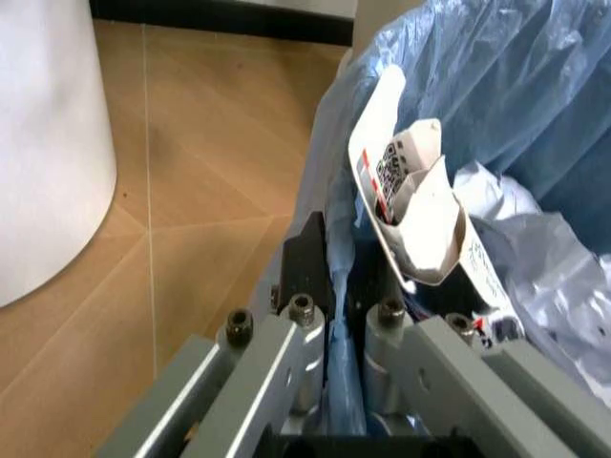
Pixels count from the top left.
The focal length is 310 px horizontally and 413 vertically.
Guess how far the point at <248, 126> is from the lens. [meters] Depth: 0.641 m.
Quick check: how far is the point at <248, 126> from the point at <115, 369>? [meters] They're about 0.410 m apart.
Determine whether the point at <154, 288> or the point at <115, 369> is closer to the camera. The point at <115, 369> is in front.
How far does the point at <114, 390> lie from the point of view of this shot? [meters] The point at <114, 390> sits about 0.374 m away.
